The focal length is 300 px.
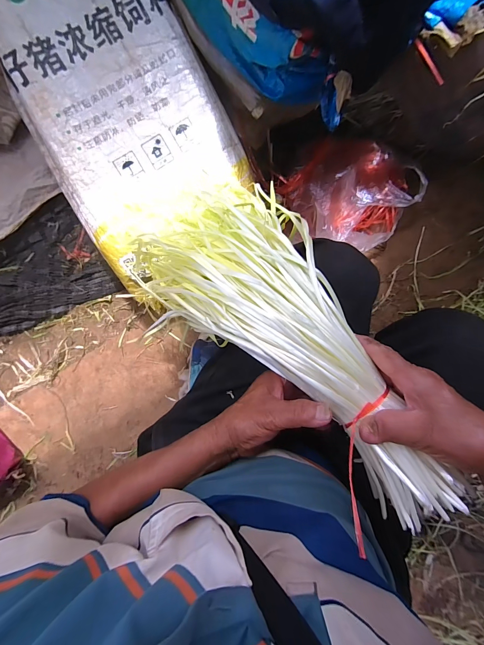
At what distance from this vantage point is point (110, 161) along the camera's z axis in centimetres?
62.4

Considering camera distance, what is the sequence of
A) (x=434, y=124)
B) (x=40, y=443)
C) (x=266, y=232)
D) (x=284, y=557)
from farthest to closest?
(x=40, y=443), (x=434, y=124), (x=266, y=232), (x=284, y=557)

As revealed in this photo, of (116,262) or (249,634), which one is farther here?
(116,262)

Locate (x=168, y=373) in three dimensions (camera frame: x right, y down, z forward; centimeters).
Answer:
(-20.5, 14.3, 83.0)

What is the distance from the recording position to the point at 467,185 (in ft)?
2.60

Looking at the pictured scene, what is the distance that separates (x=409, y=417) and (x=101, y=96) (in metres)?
0.79

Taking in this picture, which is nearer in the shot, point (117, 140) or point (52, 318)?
point (117, 140)

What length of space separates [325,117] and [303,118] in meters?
0.18

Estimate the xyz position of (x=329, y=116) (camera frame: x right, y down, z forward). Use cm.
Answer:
(16.0, -37.5, 54.2)

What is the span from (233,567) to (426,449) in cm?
19.5

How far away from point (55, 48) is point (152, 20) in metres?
0.20

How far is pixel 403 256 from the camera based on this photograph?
2.763ft

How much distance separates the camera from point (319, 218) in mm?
693

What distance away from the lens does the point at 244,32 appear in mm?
490

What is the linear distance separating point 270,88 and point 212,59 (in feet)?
0.58

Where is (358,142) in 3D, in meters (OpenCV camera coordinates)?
(0.290, -0.449, 0.742)

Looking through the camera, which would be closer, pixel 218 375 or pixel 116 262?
pixel 218 375

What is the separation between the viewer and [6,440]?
2.593 ft

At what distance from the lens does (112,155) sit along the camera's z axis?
0.62 meters

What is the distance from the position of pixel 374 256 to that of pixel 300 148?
35.2cm

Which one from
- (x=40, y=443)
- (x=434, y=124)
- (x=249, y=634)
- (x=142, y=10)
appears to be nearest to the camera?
(x=249, y=634)

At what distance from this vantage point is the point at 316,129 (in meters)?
0.71

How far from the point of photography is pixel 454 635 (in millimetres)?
917
